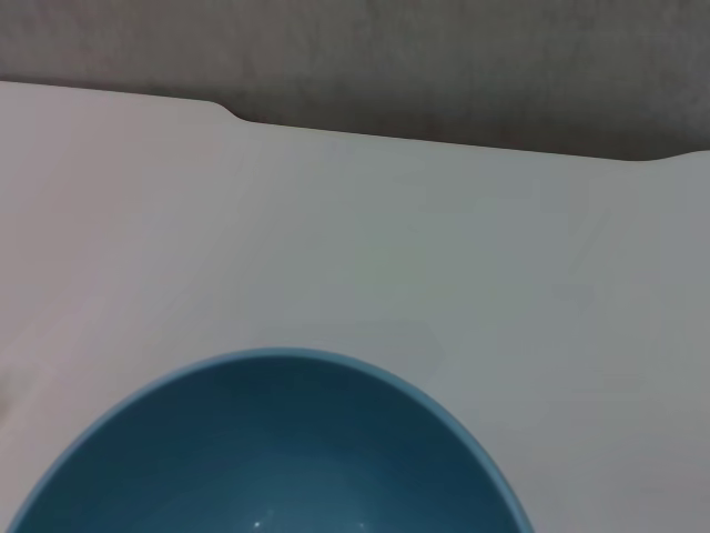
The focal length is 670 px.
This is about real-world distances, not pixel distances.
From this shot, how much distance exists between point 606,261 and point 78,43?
1.583ft

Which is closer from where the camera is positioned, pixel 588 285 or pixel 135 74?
pixel 588 285

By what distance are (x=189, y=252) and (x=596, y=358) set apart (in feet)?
0.835

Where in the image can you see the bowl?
(272,445)

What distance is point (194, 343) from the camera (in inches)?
15.05

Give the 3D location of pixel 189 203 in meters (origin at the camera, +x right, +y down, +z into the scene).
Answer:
(-0.121, -0.045, 0.470)

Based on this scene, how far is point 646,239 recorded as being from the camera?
41.3cm

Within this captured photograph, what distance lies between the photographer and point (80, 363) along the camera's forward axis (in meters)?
0.377

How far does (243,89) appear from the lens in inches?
22.96

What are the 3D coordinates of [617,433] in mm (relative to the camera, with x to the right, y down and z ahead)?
(123, 80, 327)

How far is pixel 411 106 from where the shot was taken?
1.790ft

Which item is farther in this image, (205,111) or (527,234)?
(205,111)

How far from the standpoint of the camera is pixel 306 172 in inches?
19.07

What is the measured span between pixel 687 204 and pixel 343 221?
220 mm

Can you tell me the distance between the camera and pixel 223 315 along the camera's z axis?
15.53 inches

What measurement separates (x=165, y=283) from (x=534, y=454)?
0.238m

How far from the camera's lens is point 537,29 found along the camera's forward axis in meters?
0.470

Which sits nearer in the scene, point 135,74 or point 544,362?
point 544,362
